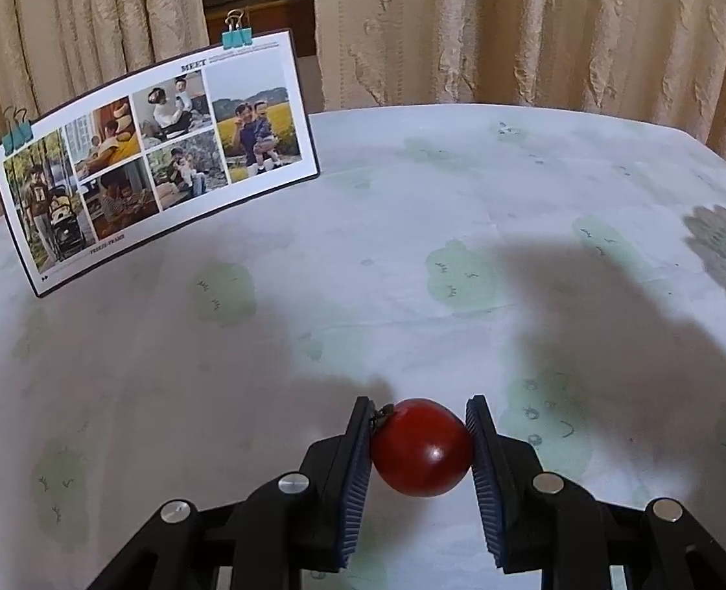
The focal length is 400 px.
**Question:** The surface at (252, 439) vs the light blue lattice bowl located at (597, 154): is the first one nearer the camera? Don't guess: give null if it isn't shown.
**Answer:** null

**Question:** Locate the dark red round fruit with one point. Don't guess: give null if it isn't shown.
**Answer:** (422, 449)

**Question:** As seen in the photo, which lies farther from the camera: the surface at (195, 415) or the surface at (553, 521)? Answer in a sentence.
**Answer:** Between the surface at (553, 521) and the surface at (195, 415), the one that lies farther from the camera is the surface at (195, 415).

**Question:** Does the surface at (93, 406) appear deeper in the image than the white tablecloth located at (425, 242)? Don't guess: give null if it isn't shown.
**Answer:** no

**Question:** Give the depth of the photo card located at (159, 151) relative to the camera. Answer in cm. Answer in a sentence. Don't guess: give null if it isn't shown.
**Answer:** Measured from the camera, the photo card located at (159, 151) is 28.4 centimeters away.

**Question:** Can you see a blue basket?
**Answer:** no

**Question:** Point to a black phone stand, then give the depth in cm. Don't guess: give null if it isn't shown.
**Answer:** null

